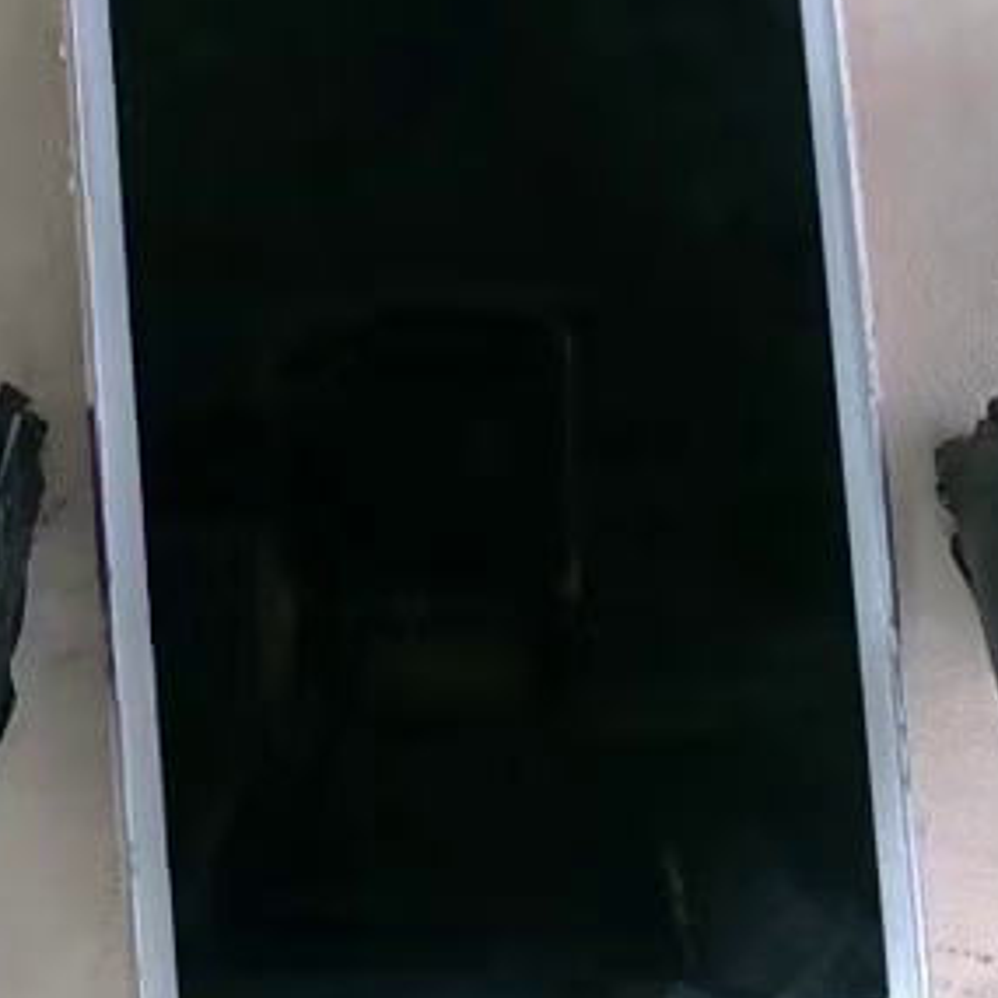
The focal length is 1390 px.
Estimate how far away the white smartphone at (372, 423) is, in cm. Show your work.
Physical size ~ 5.5 cm
Edges: (95, 444), (874, 386)
Apparent size = sqrt((874 - 95)**2 + (444 - 386)**2) = 781 px
Depth = focal length * physical size / apparent size = 1390 * 5.5 / 781 = 9.8 cm
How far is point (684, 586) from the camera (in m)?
0.097
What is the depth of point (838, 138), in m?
0.098
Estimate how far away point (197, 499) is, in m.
0.094
